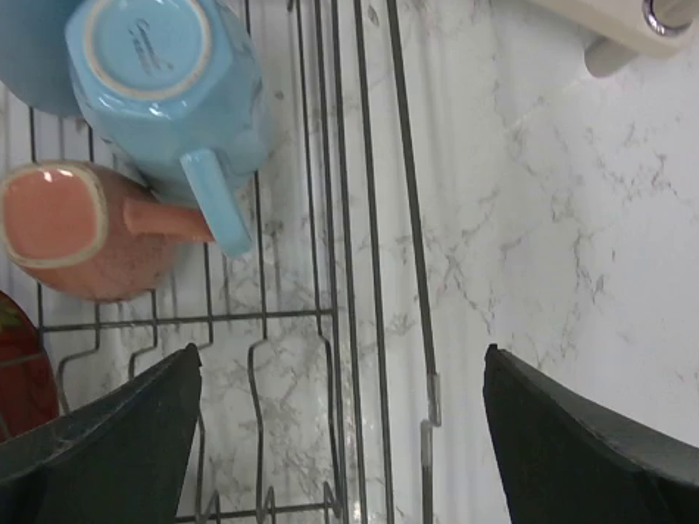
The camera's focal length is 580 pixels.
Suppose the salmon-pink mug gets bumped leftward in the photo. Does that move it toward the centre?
no
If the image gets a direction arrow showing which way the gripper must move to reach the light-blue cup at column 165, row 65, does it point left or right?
left
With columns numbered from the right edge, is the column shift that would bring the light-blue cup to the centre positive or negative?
negative
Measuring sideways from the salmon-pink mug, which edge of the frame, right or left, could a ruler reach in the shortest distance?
left
